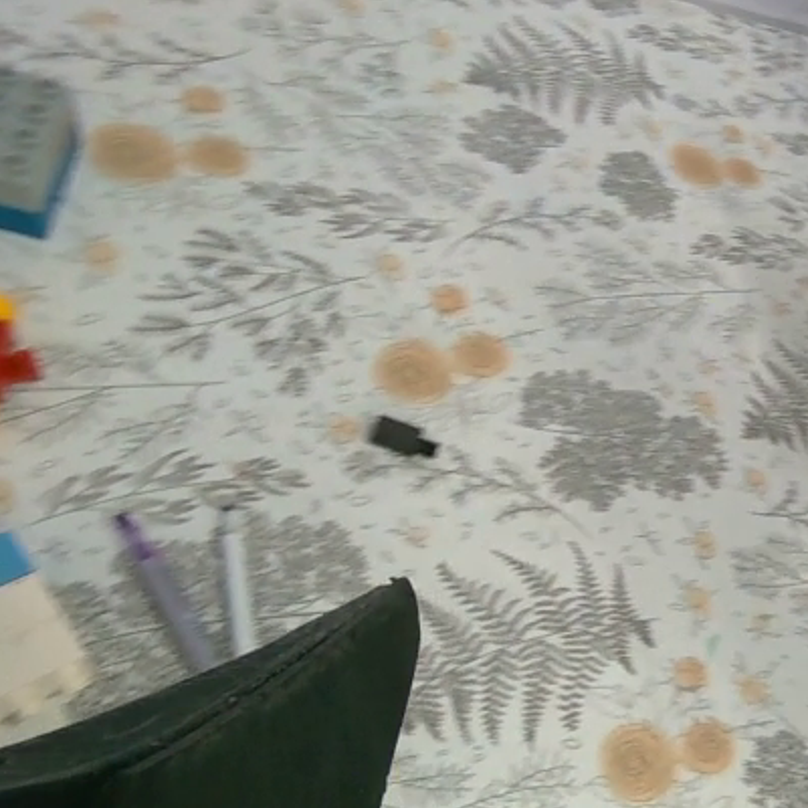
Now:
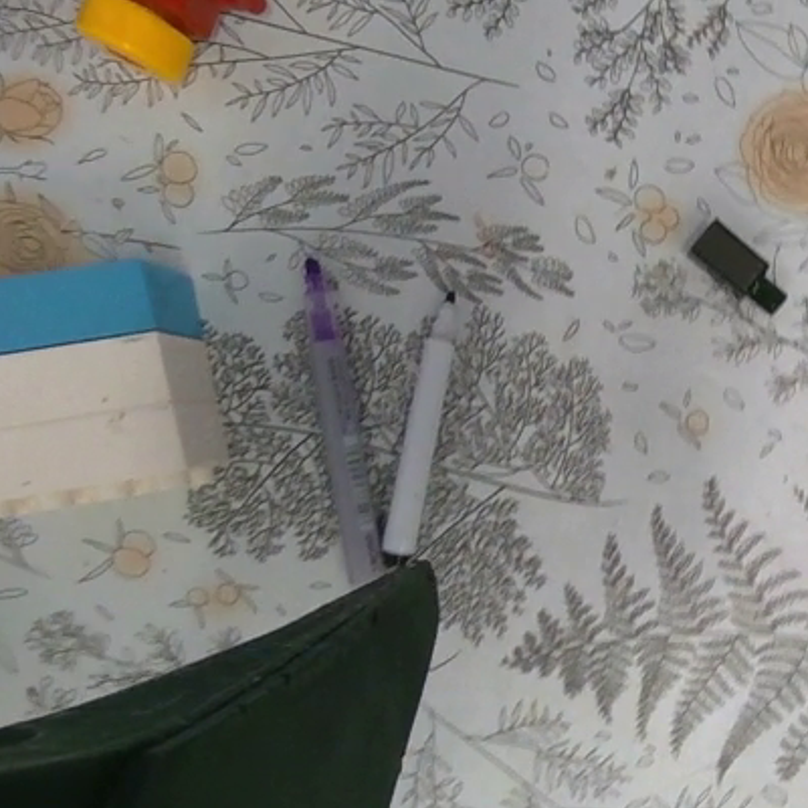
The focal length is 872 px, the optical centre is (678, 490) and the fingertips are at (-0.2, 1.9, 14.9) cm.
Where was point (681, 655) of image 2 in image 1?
[469, 677]
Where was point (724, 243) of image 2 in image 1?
[390, 429]
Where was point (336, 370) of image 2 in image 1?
[165, 573]
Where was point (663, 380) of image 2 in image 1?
[385, 516]
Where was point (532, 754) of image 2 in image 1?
[399, 786]
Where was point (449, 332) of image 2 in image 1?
[235, 530]
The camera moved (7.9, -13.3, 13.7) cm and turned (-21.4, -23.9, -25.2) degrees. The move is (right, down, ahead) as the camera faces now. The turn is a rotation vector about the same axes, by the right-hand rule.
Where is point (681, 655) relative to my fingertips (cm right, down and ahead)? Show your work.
Match in image 1: (469, 677)
Lens distortion: small
Corrected for the turn = (469, 677) rotated by (21.4, 23.9, 25.2) degrees = (844, 327)
Disparity in y = 327 − 655 = -328 px
Pixels from centre = 327 − 490 = -163 px
Depth = (focal length × move down − pixels from centre × move ahead) / disparity = (872 × (-13.3) − (-163) × 13.7) / (-328) = (-11597.6 − (-2233.1)) / (-328) = -9364.5 / (-328) = 28.6 cm
Right of the camera = (x − centre x) × depth / focal length = (681 − 678) × 28.6 / 872 = 0.1 cm
Down from the camera = (y − centre y) × depth / focal length = (655 − 490) × 28.6 / 872 = 5.4 cm
Offset = (right, down, depth) − fingertips = (0.1, 5.4, 28.6) − (-0.2, 1.9, 14.9) = (0.3, 3.5, 13.7) cm
Is that point where the fingertips would close? no
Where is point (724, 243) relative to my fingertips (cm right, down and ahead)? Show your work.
Match in image 1: (390, 429)
Lens distortion: small
Corrected for the turn = (390, 429) rotated by (21.4, 23.9, 25.2) degrees = (879, 43)
Disparity in y = 43 − 243 = -200 px
Pixels from centre = 43 − 490 = -447 px
Depth = (focal length × move down − pixels from centre × move ahead) / disparity = (872 × (-13.3) − (-447) × 13.7) / (-200) = (-11597.6 − (-6123.9)) / (-200) = -5473.7 / (-200) = 27.4 cm
Right of the camera = (x − centre x) × depth / focal length = (724 − 678) × 27.4 / 872 = 1.4 cm
Down from the camera = (y − centre y) × depth / focal length = (243 − 490) × 27.4 / 872 = -7.8 cm
Offset = (right, down, depth) − fingertips = (1.4, -7.8, 27.4) − (-0.2, 1.9, 14.9) = (1.6, -9.7, 12.5) cm
Is that point where the fingertips would close? no
